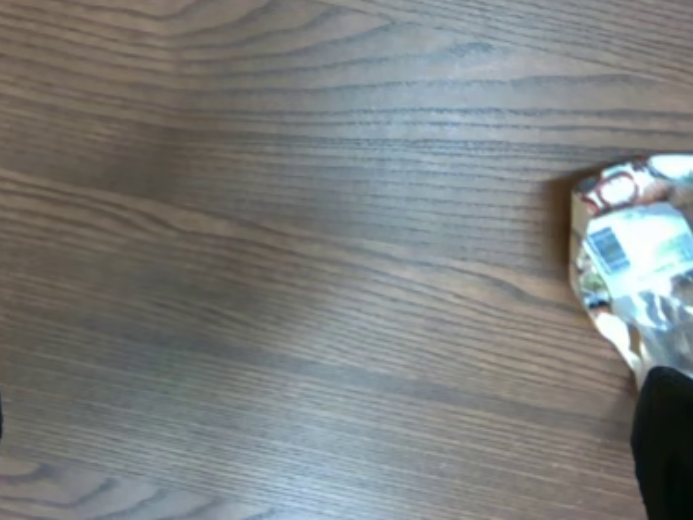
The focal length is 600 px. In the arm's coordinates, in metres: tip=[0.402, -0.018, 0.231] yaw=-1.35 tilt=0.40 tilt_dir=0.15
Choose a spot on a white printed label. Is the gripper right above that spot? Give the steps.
White printed label: at (640, 243)
Going straight down, the gripper lands at: (292, 225)
Error right in the image ≈ 0.176 m
Error up in the image ≈ -0.004 m
Image right, in the arm's axes = (cos(yaw), sin(yaw)) = (cos(-1.35), sin(-1.35)) = (0.219, -0.976)
Image up, in the arm's axes = (-sin(yaw), cos(yaw)) = (0.976, 0.219)
Move = error right · image right + error up · image up = 0.176 · (0.219, -0.976) + (-0.004) · (0.976, 0.219) = (0.035, -0.173) m
New position = tip + move = (0.402, -0.018) + (0.035, -0.173) = (0.437, -0.191) m
Distance to move = √(0.035² + (-0.173)²) = 0.177 m
Lined up (within 0.02 m)? 0.177 ≥ 0.02, so no
